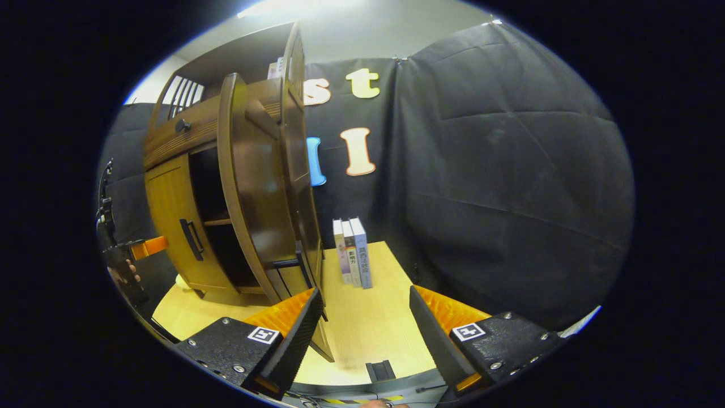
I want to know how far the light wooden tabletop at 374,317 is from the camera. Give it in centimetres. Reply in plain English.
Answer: The light wooden tabletop at 374,317 appears at a camera distance of 45.0 cm.
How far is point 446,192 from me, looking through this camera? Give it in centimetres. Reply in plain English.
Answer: The depth of point 446,192 is 64.3 cm.
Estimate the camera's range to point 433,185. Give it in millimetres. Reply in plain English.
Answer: The distance between the lens and point 433,185 is 713 mm.
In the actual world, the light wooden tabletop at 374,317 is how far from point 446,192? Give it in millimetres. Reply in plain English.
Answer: The straight-line distance between the light wooden tabletop at 374,317 and point 446,192 is 560 mm.
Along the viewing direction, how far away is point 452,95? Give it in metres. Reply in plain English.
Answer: From the lens, point 452,95 is about 0.525 m away.
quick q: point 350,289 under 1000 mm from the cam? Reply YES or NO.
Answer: YES
